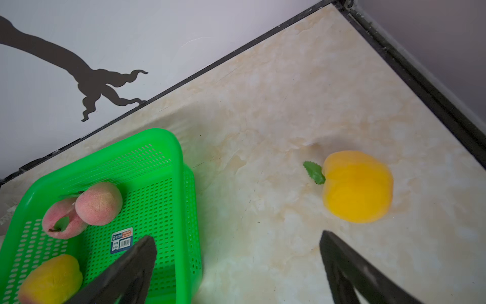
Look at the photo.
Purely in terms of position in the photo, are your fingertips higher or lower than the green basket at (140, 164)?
The fingertips are lower in the photo.

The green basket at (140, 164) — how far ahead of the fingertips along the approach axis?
Approximately 21.2cm.

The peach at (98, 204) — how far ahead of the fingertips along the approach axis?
Approximately 17.0cm.

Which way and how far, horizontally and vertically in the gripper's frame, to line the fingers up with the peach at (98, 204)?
You'd move 25.6cm to the left and 13.9cm down.

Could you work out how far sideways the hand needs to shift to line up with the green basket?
From here, 18.6cm to the left.

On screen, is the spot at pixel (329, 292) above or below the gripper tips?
The spot at pixel (329, 292) appears below the gripper tips in the picture.

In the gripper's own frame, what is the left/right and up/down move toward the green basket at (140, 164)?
Go 18.6cm to the left and 8.3cm down.

